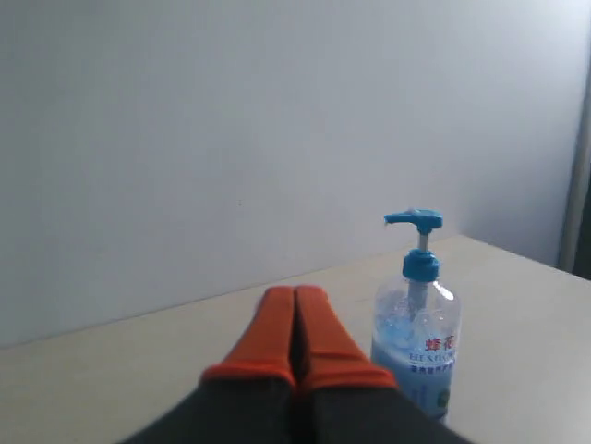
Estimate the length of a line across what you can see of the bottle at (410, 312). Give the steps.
Physical size: about 8.2 cm
Edge pixels: (375, 309), (459, 317)
Apparent size = sqrt((459 - 375)^2 + (317 - 309)^2) = 84 px
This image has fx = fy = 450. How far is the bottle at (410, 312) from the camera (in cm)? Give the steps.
Distance = focal length * physical size / apparent size = 450 * 8.2 / 84 = 43.9 cm
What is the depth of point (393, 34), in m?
0.898
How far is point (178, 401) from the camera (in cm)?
54.7
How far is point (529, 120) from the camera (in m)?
1.229
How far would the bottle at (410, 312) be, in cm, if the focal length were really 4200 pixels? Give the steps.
Distance = focal length * physical size / apparent size = 4200 * 8.2 / 84 = 410.0 cm
